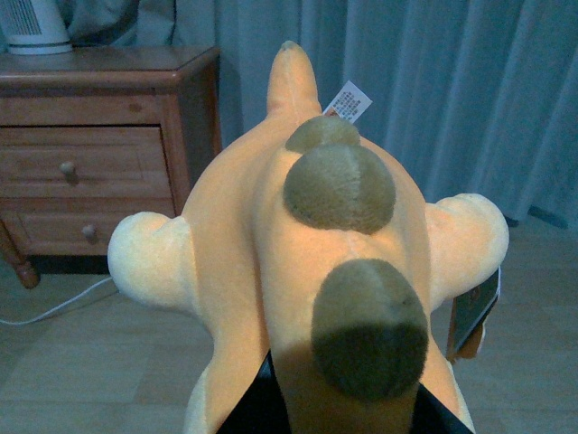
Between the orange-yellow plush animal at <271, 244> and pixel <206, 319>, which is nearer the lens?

The orange-yellow plush animal at <271, 244>.

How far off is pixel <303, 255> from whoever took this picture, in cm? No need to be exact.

About 7 centimetres.

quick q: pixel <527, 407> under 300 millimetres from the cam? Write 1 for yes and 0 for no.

0

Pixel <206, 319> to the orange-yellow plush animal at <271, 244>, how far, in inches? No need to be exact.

About 3 inches.

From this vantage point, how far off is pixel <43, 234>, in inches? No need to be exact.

About 32 inches.

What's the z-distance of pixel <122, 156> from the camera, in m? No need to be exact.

About 0.70 metres.

